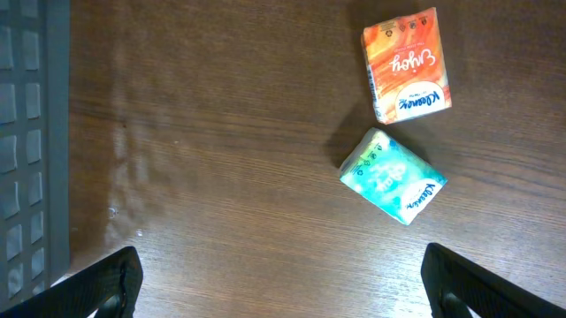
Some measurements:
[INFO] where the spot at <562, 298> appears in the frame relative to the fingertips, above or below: below
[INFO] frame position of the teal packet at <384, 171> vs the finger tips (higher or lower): higher
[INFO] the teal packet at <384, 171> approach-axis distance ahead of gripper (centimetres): 13.6
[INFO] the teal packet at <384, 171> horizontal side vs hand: right
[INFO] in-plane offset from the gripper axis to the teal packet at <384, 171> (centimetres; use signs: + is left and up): (-8.2, -4.0)
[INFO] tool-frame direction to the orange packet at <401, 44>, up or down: up
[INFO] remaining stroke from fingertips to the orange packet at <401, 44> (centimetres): 15.6
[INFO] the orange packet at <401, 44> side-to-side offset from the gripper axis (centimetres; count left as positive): -8.7
